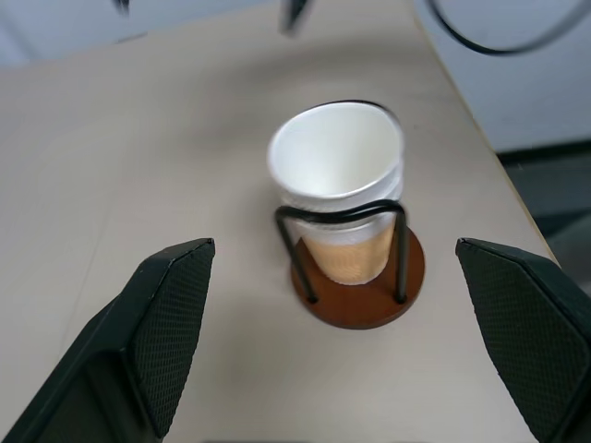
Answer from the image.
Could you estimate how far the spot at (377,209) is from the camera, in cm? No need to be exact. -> 18 centimeters.
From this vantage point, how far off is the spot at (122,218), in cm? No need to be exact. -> 38 centimeters.
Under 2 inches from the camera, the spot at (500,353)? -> Nope.
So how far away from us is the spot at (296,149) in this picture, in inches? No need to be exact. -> 9 inches.
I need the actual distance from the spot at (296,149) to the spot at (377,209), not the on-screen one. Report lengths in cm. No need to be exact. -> 7 centimeters.
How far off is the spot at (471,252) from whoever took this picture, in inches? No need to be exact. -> 4 inches.
